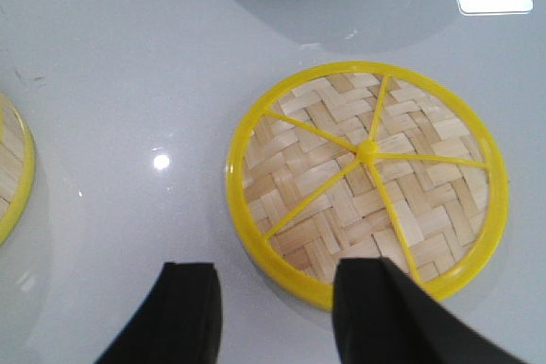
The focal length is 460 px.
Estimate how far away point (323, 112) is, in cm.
38.7
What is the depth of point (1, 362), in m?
0.332
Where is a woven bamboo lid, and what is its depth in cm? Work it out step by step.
Location: (359, 160)
Opposite edges: (228, 194), (505, 171)
Apparent size = √((505 − 228)² + (194 − 171)²) = 278 px
Physical size ≈ 21.9 cm
Depth = focal length × physical size ÷ apparent size = 460 × 21.9 ÷ 278 = 36.2 cm
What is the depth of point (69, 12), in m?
0.495
